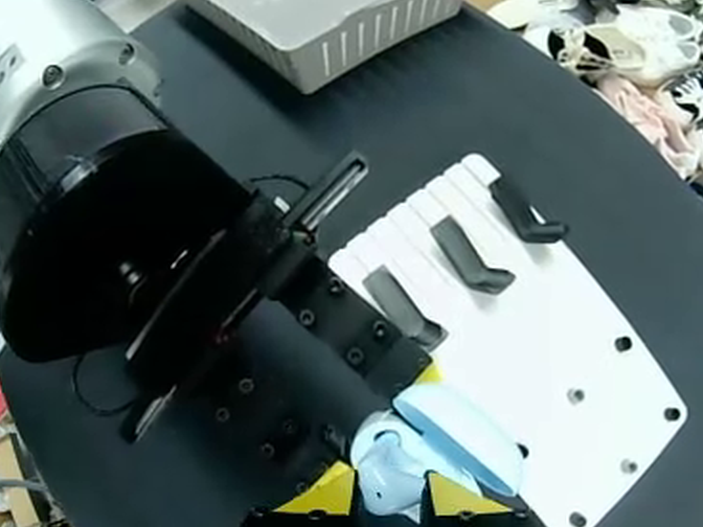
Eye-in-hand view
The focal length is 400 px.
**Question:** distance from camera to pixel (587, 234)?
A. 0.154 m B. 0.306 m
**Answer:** B

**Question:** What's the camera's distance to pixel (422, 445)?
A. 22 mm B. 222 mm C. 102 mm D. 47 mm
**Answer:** C

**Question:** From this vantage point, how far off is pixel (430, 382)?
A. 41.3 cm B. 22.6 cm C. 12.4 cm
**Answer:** C

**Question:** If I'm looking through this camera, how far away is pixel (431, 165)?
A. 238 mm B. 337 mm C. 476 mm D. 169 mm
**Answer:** B

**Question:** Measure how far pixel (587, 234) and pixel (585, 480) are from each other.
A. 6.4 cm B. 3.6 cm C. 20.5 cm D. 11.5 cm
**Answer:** C

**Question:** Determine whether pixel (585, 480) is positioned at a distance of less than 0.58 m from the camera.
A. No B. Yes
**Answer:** B

